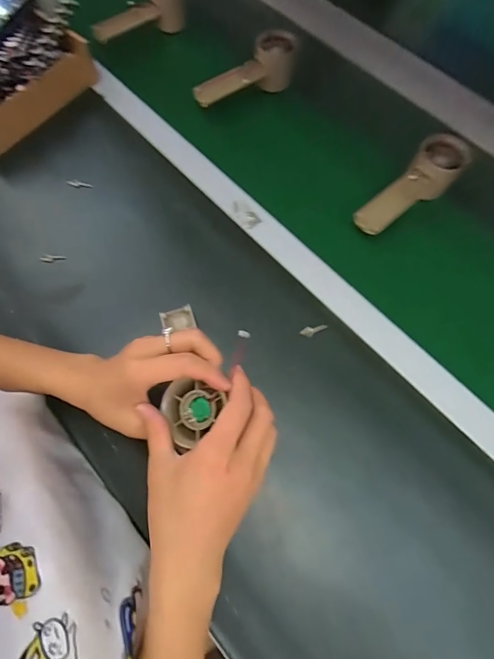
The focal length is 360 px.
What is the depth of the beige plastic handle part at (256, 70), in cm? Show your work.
Edges: (202, 107), (293, 34)
True size ≈ 16.9 cm
Size in the image = sqrt((293 - 202)^2 + (107 - 34)^2) = 117 px
Distance from the camera = focal length * true size / size in the image = 360 * 16.9 / 117 = 52.0 cm
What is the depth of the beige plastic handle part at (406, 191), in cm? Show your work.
Edges: (460, 138), (368, 235)
True size ≈ 16.1 cm
Size in the image = sqrt((460 - 368)^2 + (235 - 138)^2) = 134 px
Distance from the camera = focal length * true size / size in the image = 360 * 16.1 / 134 = 43.3 cm
